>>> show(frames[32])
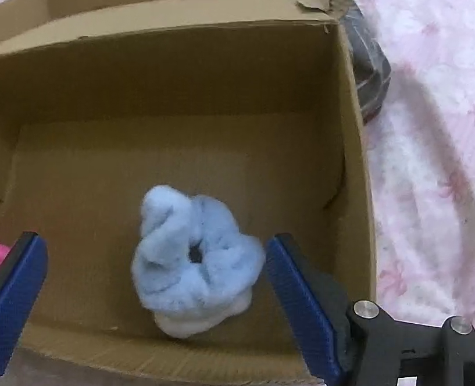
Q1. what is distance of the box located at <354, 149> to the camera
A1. 170 millimetres

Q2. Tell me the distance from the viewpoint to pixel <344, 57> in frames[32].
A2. 177 millimetres

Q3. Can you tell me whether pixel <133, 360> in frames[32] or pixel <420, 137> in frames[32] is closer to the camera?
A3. Pixel <133, 360> in frames[32]

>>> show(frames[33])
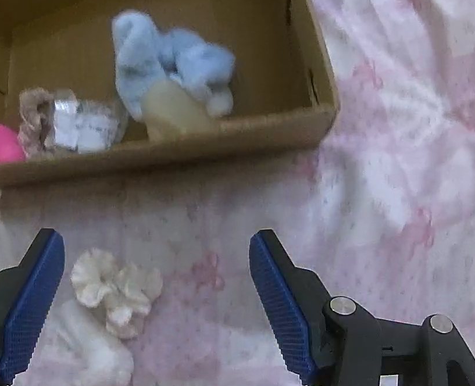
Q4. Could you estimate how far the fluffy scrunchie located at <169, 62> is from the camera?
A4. 223 millimetres

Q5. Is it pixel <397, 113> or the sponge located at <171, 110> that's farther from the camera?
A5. Pixel <397, 113>

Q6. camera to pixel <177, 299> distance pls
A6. 216 millimetres

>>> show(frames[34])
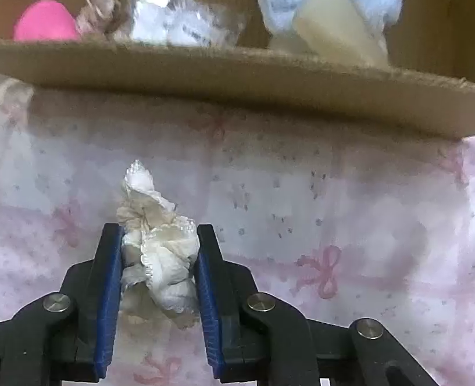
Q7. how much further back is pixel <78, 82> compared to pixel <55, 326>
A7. 107 millimetres

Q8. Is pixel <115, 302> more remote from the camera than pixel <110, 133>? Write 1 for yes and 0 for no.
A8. 0

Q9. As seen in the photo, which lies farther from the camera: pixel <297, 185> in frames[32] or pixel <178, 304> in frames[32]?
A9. Pixel <297, 185> in frames[32]

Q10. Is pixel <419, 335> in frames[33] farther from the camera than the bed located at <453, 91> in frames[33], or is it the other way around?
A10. The bed located at <453, 91> in frames[33]

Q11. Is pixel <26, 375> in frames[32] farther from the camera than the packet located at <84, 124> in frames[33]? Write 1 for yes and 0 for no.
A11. 0

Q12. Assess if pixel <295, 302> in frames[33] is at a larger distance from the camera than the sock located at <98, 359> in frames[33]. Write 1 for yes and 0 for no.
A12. 0

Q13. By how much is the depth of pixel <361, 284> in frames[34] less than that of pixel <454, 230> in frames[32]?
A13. 92 millimetres

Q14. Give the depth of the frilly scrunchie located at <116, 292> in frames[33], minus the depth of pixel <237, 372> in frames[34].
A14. 120 millimetres

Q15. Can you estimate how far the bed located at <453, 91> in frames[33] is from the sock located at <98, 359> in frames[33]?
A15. 297 millimetres

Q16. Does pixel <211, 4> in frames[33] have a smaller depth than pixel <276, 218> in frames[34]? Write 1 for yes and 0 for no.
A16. 0

